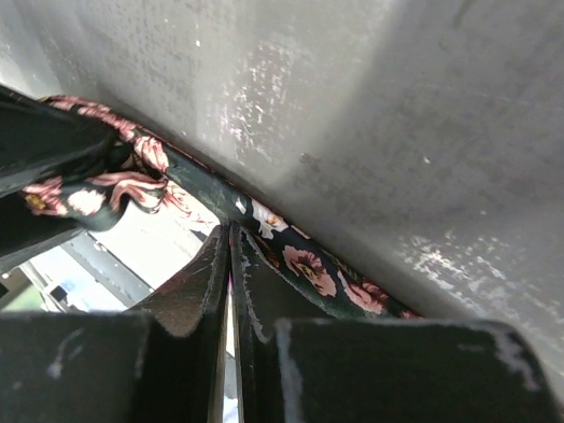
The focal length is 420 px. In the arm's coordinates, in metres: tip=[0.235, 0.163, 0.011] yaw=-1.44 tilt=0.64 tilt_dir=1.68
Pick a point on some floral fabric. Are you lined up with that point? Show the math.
Floral fabric: pixel (142, 171)
Spot straight below the gripper: (238, 225)
Error right in the image ≈ -0.041 m
Error up in the image ≈ 0.006 m
Image right, in the arm's axes = (cos(yaw), sin(yaw)) = (cos(-1.44), sin(-1.44)) = (0.130, -0.991)
Image up, in the arm's axes = (-sin(yaw), cos(yaw)) = (0.991, 0.130)
Move = error right * image right + error up * image up = -0.041 * (0.130, -0.991) + 0.006 * (0.991, 0.130) = (0.001, 0.041) m
Target = tip + move = (0.235, 0.163) + (0.001, 0.041) = (0.236, 0.204) m
Length of the move = sqrt(0.001^2 + 0.041^2) = 0.041 m
Lined up (within 0.02 m)? 0.041 >= 0.02, so no
